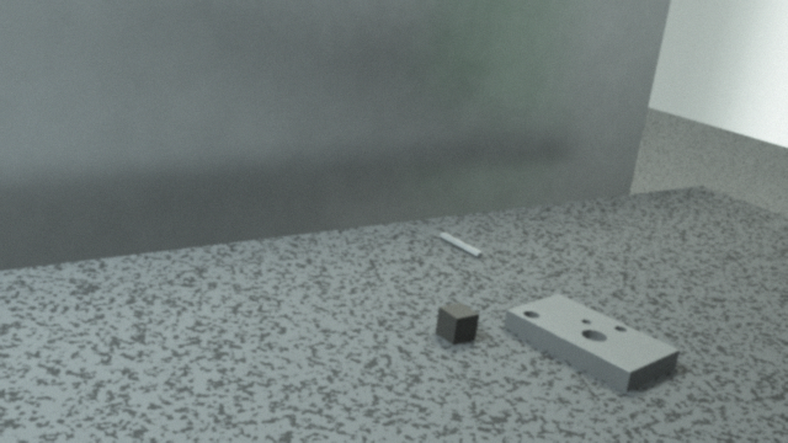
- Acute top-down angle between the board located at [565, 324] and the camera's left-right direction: 48°
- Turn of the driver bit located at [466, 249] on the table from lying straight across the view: 53°
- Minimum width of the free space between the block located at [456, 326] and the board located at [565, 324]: 4.6 centimeters
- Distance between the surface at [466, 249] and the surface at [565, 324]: 23.1 centimeters
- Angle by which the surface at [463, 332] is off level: 90°
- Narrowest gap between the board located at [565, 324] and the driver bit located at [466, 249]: 14.4 centimeters
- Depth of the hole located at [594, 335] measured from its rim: 0.8 centimeters
